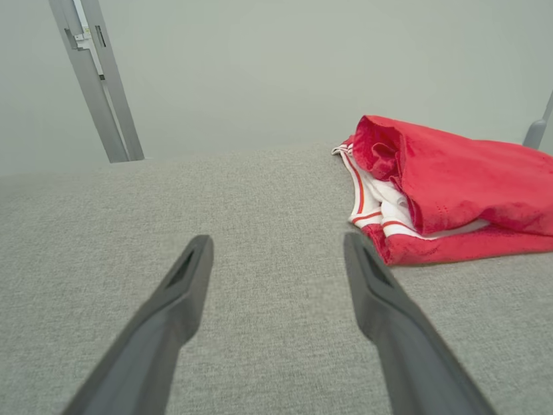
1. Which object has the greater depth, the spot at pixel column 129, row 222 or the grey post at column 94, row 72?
grey post at column 94, row 72
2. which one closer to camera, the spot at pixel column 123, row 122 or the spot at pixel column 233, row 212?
spot at pixel column 233, row 212
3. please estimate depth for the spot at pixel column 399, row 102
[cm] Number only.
72.9
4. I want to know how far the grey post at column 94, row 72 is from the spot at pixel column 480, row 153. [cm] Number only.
64.9
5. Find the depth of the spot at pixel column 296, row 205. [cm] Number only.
29.4
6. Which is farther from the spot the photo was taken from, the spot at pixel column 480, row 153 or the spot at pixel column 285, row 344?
spot at pixel column 480, row 153
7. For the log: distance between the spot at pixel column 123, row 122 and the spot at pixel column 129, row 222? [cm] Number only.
47.2
